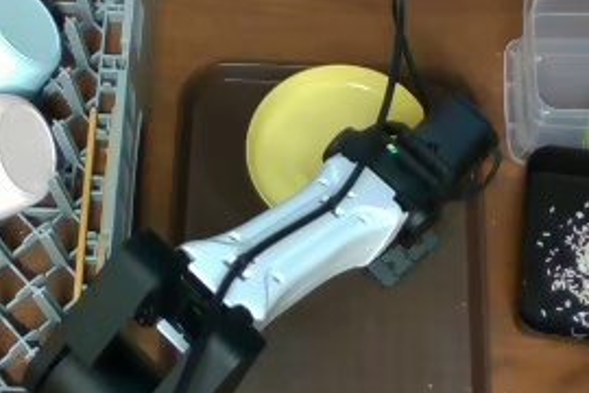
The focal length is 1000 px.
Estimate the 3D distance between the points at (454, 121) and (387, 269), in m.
0.163
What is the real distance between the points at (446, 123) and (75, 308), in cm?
32.9
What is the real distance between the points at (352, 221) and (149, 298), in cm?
13.7
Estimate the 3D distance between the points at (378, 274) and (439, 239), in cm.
5.9
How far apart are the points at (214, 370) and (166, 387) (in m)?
0.029
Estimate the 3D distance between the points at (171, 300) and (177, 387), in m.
0.054
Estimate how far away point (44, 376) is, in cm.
54.2
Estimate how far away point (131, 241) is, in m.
0.517
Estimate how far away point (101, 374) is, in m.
0.531
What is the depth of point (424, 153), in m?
0.720
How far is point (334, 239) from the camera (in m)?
0.588
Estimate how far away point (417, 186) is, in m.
0.650
